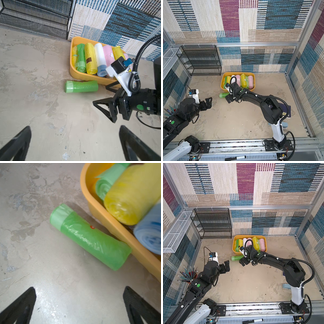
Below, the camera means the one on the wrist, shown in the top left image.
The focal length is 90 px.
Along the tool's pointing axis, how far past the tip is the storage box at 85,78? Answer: Estimated 11.8 inches.
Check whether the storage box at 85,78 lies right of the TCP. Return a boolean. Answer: True
